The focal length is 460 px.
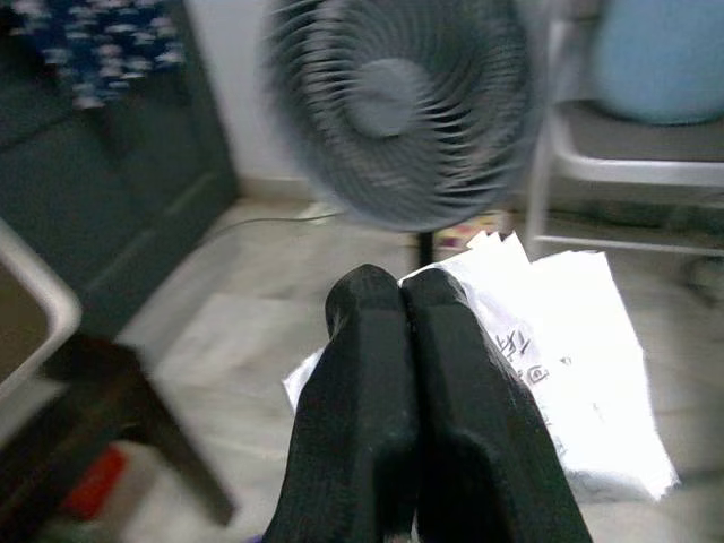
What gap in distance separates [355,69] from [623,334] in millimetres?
347

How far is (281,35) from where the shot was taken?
39.7cm

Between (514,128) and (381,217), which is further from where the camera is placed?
(381,217)

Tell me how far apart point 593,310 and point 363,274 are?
0.190 ft

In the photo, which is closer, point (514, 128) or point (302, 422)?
point (302, 422)

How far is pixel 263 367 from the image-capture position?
100.3 centimetres

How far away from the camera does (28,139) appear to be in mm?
868

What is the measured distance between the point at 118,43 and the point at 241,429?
82.3 centimetres

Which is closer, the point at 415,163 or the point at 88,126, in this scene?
the point at 415,163

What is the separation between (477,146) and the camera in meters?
0.38

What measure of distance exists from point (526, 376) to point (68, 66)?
1.00m

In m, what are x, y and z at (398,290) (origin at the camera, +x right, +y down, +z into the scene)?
(0.007, 0.004, 0.089)

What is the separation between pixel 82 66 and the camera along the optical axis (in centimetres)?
84.1

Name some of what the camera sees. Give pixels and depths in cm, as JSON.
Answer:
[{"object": "crumpled white paper", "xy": [553, 372], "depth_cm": 10.1}]

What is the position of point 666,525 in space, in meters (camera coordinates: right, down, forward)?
(0.483, 0.400, 0.722)

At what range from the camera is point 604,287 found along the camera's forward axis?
11.2 cm

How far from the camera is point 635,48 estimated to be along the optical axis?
87.4 centimetres

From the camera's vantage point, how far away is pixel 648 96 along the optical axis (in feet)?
2.90
